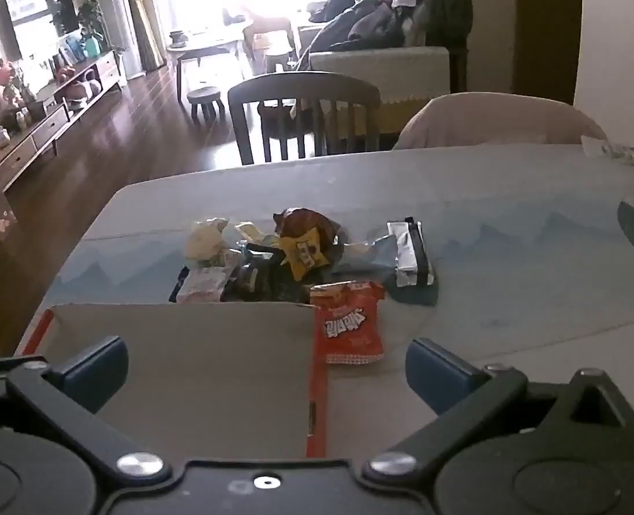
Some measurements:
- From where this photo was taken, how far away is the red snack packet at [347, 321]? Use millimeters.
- 423 millimeters
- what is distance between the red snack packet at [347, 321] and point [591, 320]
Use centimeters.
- 29 centimeters
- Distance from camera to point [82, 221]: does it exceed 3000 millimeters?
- No
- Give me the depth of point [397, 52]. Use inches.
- 70 inches
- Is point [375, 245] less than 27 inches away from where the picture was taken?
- Yes
